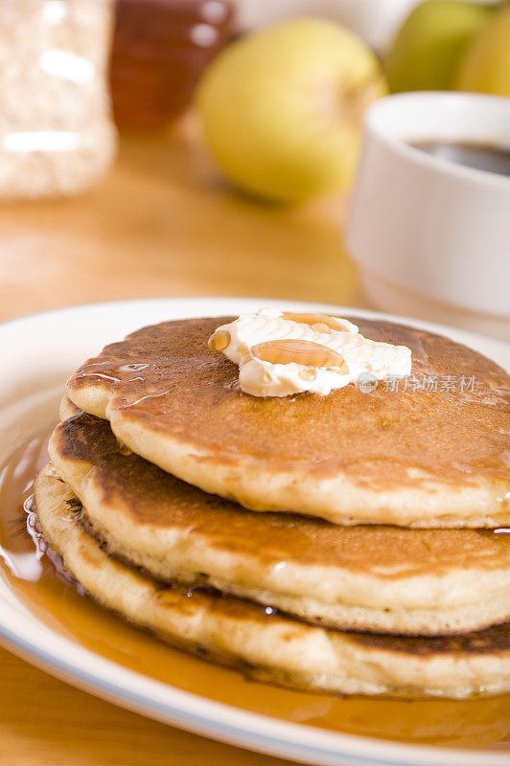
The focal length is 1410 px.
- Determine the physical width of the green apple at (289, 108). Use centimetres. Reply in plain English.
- About 7.4 centimetres.
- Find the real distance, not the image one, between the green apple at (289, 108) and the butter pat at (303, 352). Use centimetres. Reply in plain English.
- I'd say 23.4 centimetres.
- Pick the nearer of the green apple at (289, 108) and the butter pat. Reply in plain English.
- The butter pat.
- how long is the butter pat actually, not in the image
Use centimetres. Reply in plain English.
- Around 4.7 centimetres, longest side.
